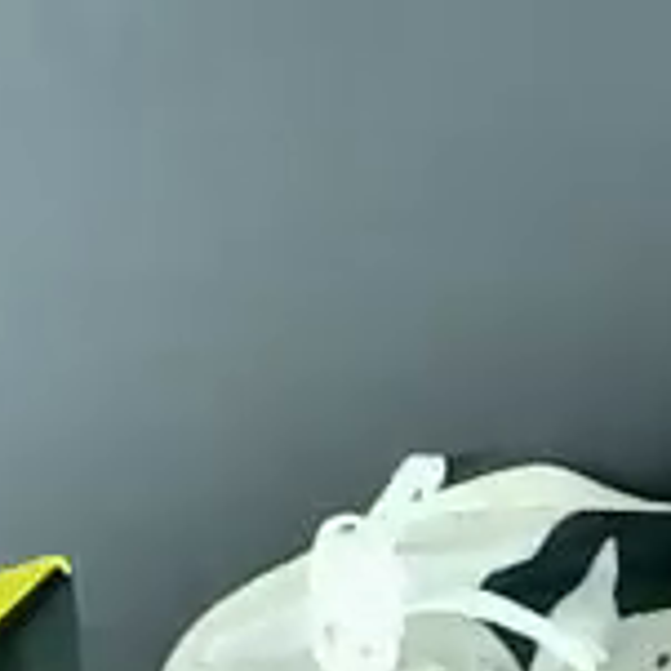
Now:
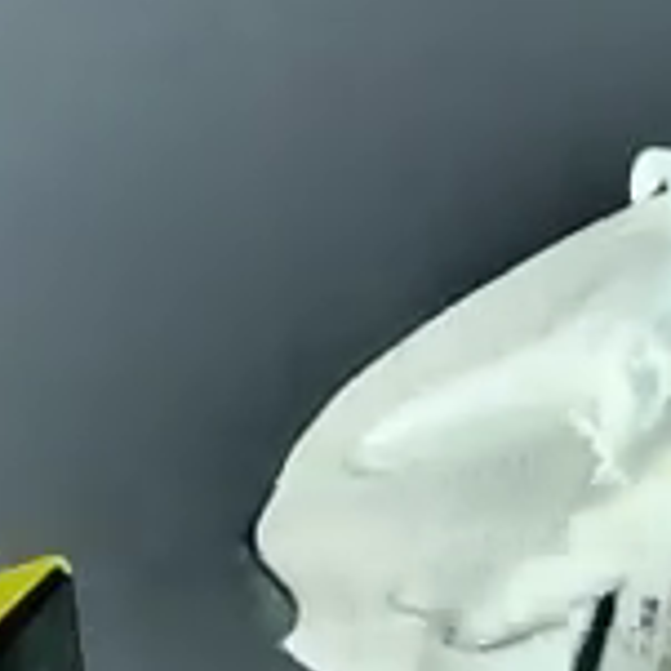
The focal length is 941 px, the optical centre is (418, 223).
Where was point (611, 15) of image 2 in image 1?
[403, 365]
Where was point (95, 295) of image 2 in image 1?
[64, 531]
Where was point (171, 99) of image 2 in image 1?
[117, 403]
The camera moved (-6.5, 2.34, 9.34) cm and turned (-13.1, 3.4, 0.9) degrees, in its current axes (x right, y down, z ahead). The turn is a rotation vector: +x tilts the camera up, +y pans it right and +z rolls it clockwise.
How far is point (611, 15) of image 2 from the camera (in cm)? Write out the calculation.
Same point in image 1: (403, 365)
Lens distortion: too large to triangulate
Estimated depth ≈ 20.4 cm
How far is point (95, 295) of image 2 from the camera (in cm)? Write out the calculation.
Same point in image 1: (64, 531)
Lens distortion: too large to triangulate
Estimated depth ≈ 23.6 cm
